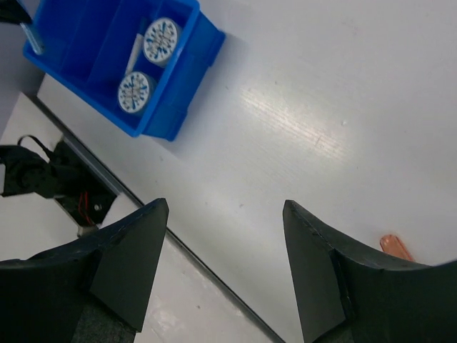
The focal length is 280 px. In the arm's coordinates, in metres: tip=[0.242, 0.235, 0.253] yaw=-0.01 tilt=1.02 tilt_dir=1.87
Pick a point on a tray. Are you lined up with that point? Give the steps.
Tray: at (186, 100)
Spot straight below the gripper: (312, 196)
Gap right in the picture ≈ -0.185 m
Gap up in the picture ≈ 0.146 m
Picture right, in the arm's axes = (cos(yaw), sin(yaw)) = (cos(-0.01), sin(-0.01)) = (1.000, -0.010)
Picture up, in the arm's axes = (-sin(yaw), cos(yaw)) = (0.010, 1.000)
Move = gap right × picture right + gap up × picture up = -0.185 × (1.000, -0.010) + 0.146 × (0.010, 1.000) = (-0.184, 0.148) m
Goal = tip + move = (0.242, 0.235) + (-0.184, 0.148) = (0.058, 0.383) m
Length of the move = √((-0.184)² + 0.148²) = 0.236 m
Lined up (within 0.02 m)? 0.236 ≥ 0.02, so no
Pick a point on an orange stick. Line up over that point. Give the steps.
Orange stick: at (395, 246)
Spot straight below the gripper: (312, 196)
Gap right in the picture ≈ 0.092 m
Gap up in the picture ≈ -0.055 m
Picture right, in the arm's axes = (cos(yaw), sin(yaw)) = (cos(-0.01), sin(-0.01)) = (1.000, -0.010)
Picture up, in the arm's axes = (-sin(yaw), cos(yaw)) = (0.010, 1.000)
Move = gap right × picture right + gap up × picture up = 0.092 × (1.000, -0.010) + (-0.055) × (0.010, 1.000) = (0.091, -0.056) m
Goal = tip + move = (0.242, 0.235) + (0.091, -0.056) = (0.333, 0.179) m
Length of the move = √(0.091² + (-0.056)²) = 0.107 m
Lined up before moving (within 0.02 m)? 0.107 ≥ 0.02, so no
